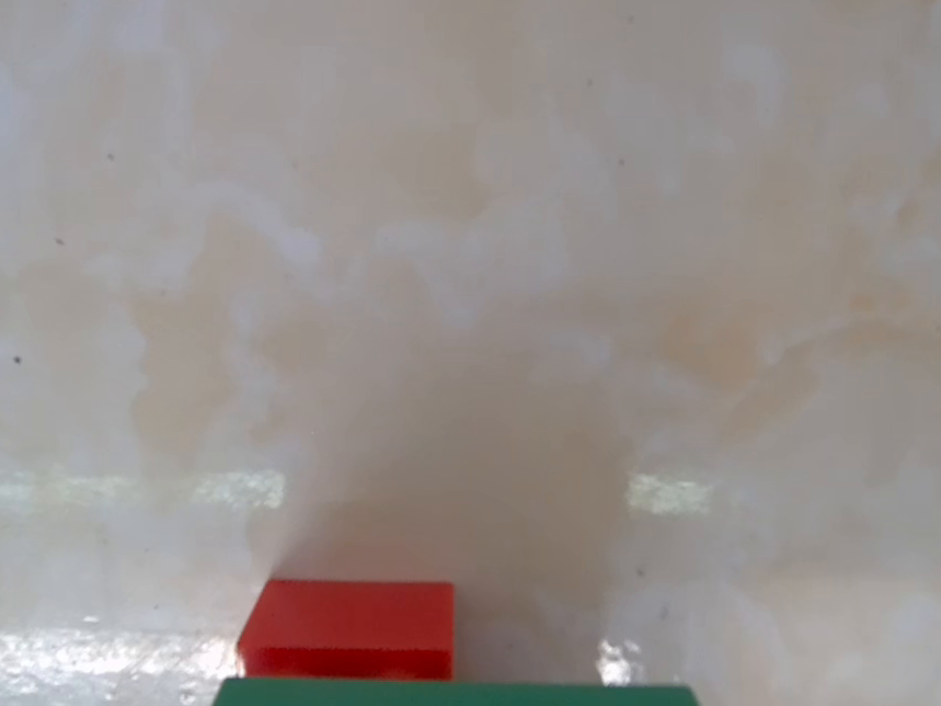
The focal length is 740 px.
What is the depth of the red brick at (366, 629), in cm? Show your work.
Actual size ≈ 3.1 cm
Edge pixels: (245, 627), (454, 632)
Size in the image = √((454 − 245)² + (632 − 627)²) = 209 px
Distance from the camera = focal length × actual size ÷ size in the image = 740 × 3.1 ÷ 209 = 11.0 cm
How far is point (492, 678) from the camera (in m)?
0.13
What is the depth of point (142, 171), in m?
0.11
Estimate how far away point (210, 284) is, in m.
0.11
